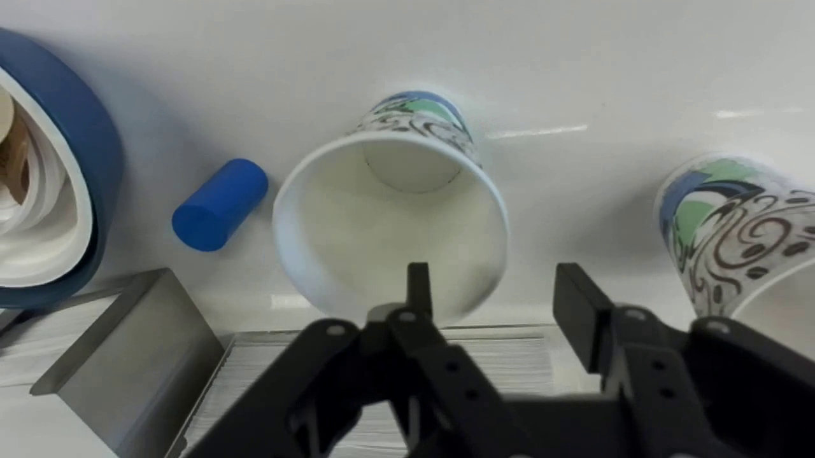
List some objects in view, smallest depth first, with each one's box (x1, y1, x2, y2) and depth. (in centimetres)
patterned paper cup: [655, 155, 815, 353], 19.1 cm
blue cylinder: [172, 159, 269, 252], 23.5 cm
blue round container: [0, 28, 124, 309], 24.6 cm
metal napkin holder: [30, 268, 224, 458], 30.1 cm
white paper napkin stack: [184, 335, 560, 458], 30.8 cm
white paper napkin stack: [0, 295, 117, 387], 31.6 cm

